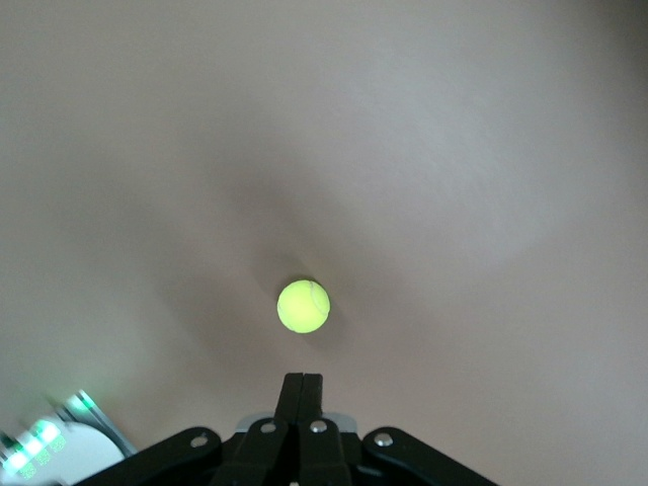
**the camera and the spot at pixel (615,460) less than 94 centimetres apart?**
Yes

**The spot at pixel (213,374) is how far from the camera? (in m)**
Approximately 0.549 metres

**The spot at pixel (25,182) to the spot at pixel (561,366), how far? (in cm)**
Approximately 72.4 centimetres

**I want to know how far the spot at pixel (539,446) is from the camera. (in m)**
Approximately 0.529 metres

